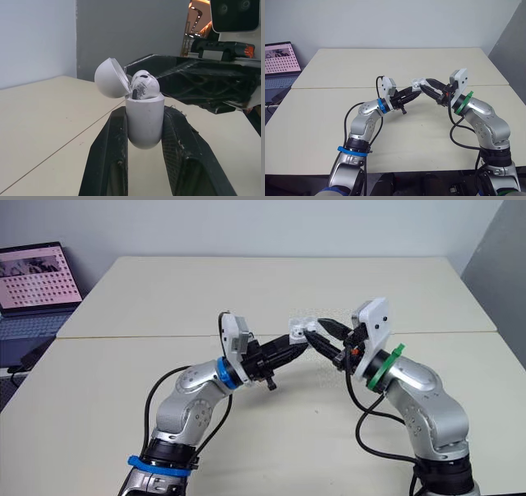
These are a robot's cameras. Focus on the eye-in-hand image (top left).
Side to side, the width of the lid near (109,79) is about 1.6 cm.
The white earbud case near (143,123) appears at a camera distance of 7.7 cm.
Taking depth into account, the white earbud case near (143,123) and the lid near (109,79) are 2.7 cm apart.
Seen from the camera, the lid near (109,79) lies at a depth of 7.7 cm.
